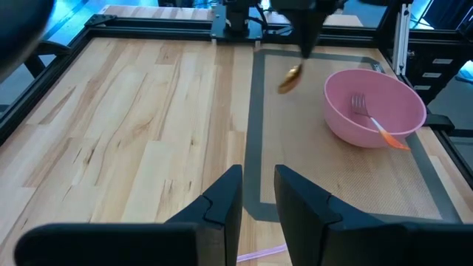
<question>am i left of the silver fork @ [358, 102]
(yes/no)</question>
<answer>yes</answer>
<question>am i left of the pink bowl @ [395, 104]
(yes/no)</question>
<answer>yes</answer>
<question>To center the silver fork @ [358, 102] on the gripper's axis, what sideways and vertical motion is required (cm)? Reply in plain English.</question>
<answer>Aligning the claw with the silver fork @ [358, 102] in the gripper frame takes 20.9 centimeters to the right and 3.7 centimeters down.</answer>
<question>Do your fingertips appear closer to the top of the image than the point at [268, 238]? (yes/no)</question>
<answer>Yes.</answer>
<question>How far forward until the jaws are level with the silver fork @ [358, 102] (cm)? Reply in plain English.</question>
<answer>The forward offset of the silver fork @ [358, 102] from the gripper's fingertips along the approach axis is 33.4 centimeters.</answer>
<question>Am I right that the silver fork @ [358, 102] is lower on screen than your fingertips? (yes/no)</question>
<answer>No.</answer>
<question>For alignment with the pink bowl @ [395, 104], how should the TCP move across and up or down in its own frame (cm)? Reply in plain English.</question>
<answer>The in-plane displacement from the gripper axis to the pink bowl @ [395, 104] amounts to 25.5 centimeters to the right and 3.3 centimeters down.</answer>
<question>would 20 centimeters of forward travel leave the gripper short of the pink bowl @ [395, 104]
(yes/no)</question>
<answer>yes</answer>
